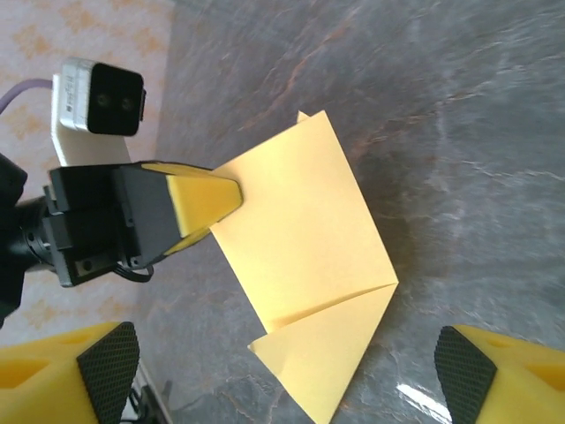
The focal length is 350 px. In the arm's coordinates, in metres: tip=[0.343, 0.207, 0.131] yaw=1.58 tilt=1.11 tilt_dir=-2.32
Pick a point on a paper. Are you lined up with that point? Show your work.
Paper: at (303, 247)
Going straight down, the gripper lands at: (491, 315)
Error right in the picture ~ -0.075 m
Error up in the picture ~ 0.035 m
Picture right, in the arm's axes = (cos(yaw), sin(yaw)) = (cos(1.58), sin(1.58)) = (-0.009, 1.000)
Picture up, in the arm's axes = (-sin(yaw), cos(yaw)) = (-1.000, -0.009)
Move = error right * picture right + error up * picture up = -0.075 * (-0.009, 1.000) + 0.035 * (-1.000, -0.009) = (-0.034, -0.075) m
New position = tip + move = (0.343, 0.207) + (-0.034, -0.075) = (0.309, 0.132) m
Length of the move = sqrt((-0.034)**2 + (-0.075)**2) = 0.082 m
Lined up (within 0.02 m)? 0.082 >= 0.02, so no
